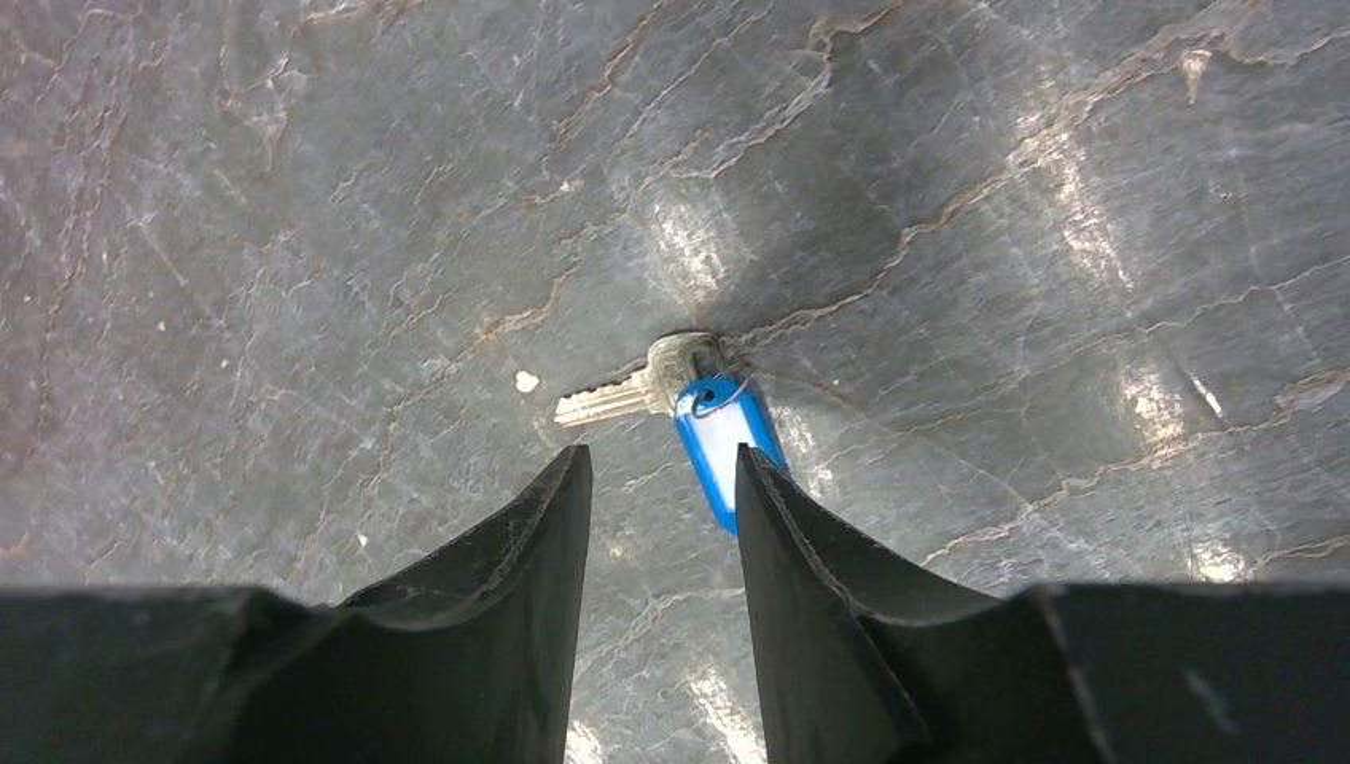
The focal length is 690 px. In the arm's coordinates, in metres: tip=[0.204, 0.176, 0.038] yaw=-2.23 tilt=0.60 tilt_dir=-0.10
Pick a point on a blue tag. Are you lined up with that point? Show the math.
Blue tag: at (720, 446)
Going straight down, the gripper lands at: (696, 420)
Offset right in the image ~ 0.006 m
Offset up in the image ~ -0.007 m
Image right, in the arm's axes = (cos(yaw), sin(yaw)) = (cos(-2.23), sin(-2.23)) = (-0.612, -0.790)
Image up, in the arm's axes = (-sin(yaw), cos(yaw)) = (0.790, -0.612)
Move = offset right * image right + offset up * image up = 0.006 * (-0.612, -0.790) + (-0.007) * (0.790, -0.612) = (-0.009, 0.000) m
Target = tip + move = (0.204, 0.176) + (-0.009, 0.000) = (0.195, 0.176) m
Length of the move = sqrt((-0.009)**2 + 0.000**2) = 0.009 m
Lined up (within 0.02 m)? 0.009 < 0.02, so yes
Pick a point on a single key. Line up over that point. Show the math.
Single key: at (613, 398)
Going straight down, the gripper lands at: (696, 420)
Offset right in the image ~ -0.024 m
Offset up in the image ~ 0.002 m
Image right, in the arm's axes = (cos(yaw), sin(yaw)) = (cos(-2.23), sin(-2.23)) = (-0.612, -0.790)
Image up, in the arm's axes = (-sin(yaw), cos(yaw)) = (0.790, -0.612)
Move = offset right * image right + offset up * image up = -0.024 * (-0.612, -0.790) + 0.002 * (0.790, -0.612) = (0.016, 0.018) m
Target = tip + move = (0.204, 0.176) + (0.016, 0.018) = (0.220, 0.194) m
Length of the move = sqrt(0.016**2 + 0.018**2) = 0.024 m
Already lined up (within 0.02 m)? 0.024 >= 0.02, so no
